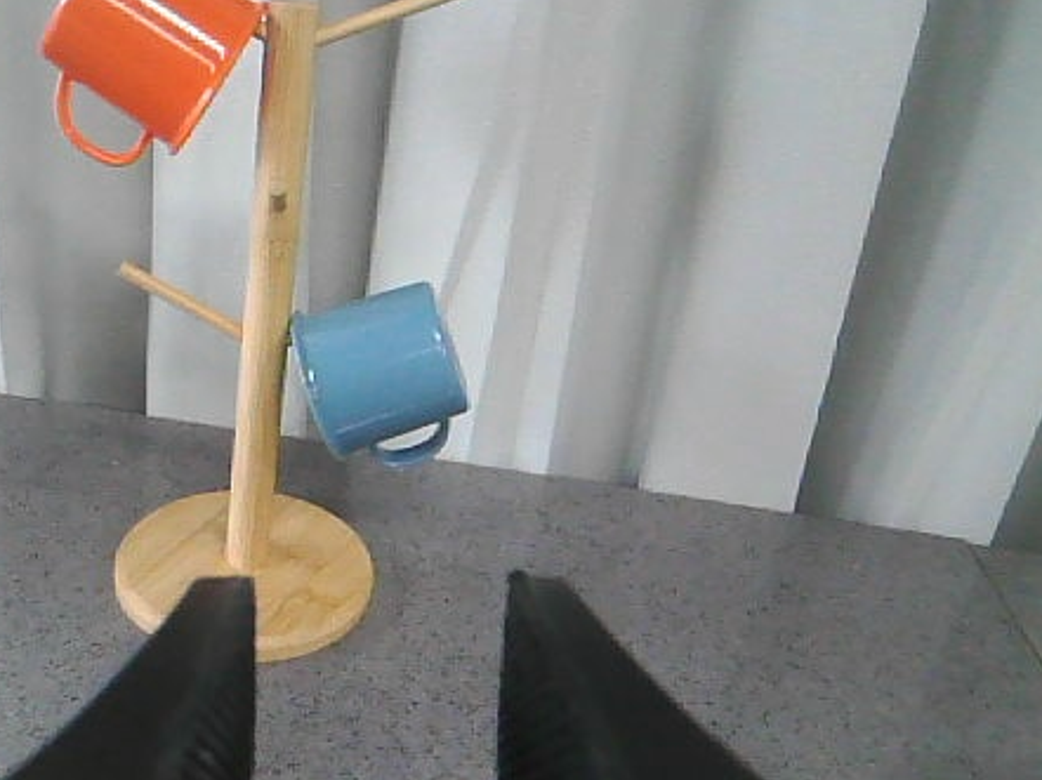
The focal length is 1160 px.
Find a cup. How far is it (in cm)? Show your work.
Pixel: (152, 31)
Edge pixels: (58, 5), (207, 100)
Span in pixels = sqrt((207 - 58)^2 + (100 - 5)^2) = 177 px
Actual span ≈ 6.8 cm
Distance = focal length * actual span / span in pixels = 1160 * 6.8 / 177 = 44.6 cm
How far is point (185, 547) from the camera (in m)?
0.604
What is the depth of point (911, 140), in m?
0.629
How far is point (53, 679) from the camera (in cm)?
52.5
